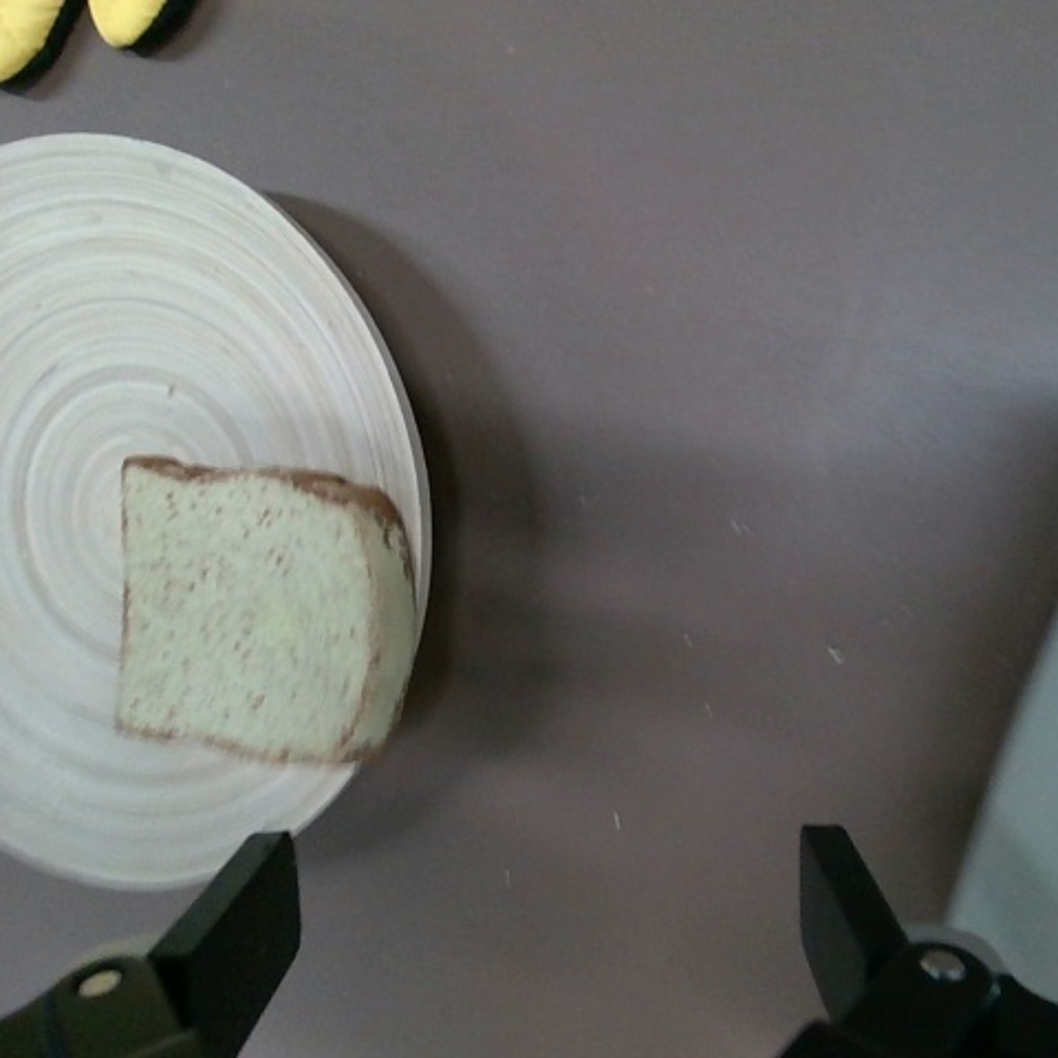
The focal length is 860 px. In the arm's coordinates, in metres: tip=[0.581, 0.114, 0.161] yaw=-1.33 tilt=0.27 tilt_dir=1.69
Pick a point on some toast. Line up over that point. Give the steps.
Toast: at (256, 607)
Where the gripper would land: (691, 650)
Error right in the picture ≈ -0.159 m
Error up in the picture ≈ 0.019 m
Picture right, in the arm's axes = (cos(yaw), sin(yaw)) = (cos(-1.33), sin(-1.33)) = (0.238, -0.971)
Picture up, in the arm's axes = (-sin(yaw), cos(yaw)) = (0.971, 0.238)
Move = error right · picture right + error up · picture up = -0.159 · (0.238, -0.971) + 0.019 · (0.971, 0.238) = (-0.019, 0.159) m
Goal = tip + move = (0.581, 0.114) + (-0.019, 0.159) = (0.562, 0.273) m
Distance to move = √((-0.019)² + 0.159²) = 0.160 m
Lined up before moving (within 0.02 m)? 0.160 ≥ 0.02, so no
